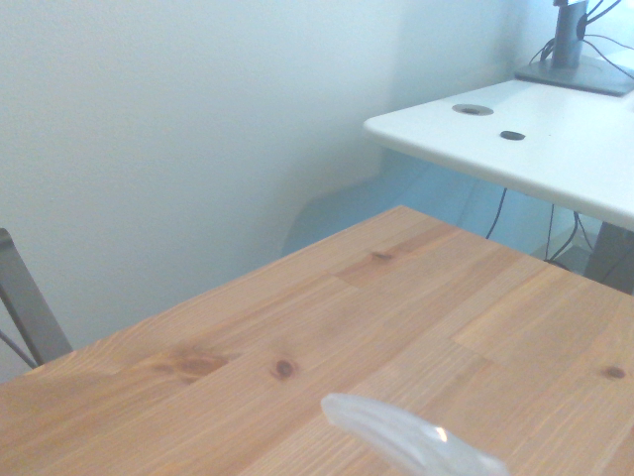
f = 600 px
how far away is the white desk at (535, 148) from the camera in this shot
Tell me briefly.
The depth is 86.4 centimeters.
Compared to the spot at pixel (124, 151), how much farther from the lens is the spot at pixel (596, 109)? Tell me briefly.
Roughly 28.6 centimeters farther from the camera.
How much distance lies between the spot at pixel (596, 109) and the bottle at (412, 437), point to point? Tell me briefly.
It's about 86.9 centimeters.
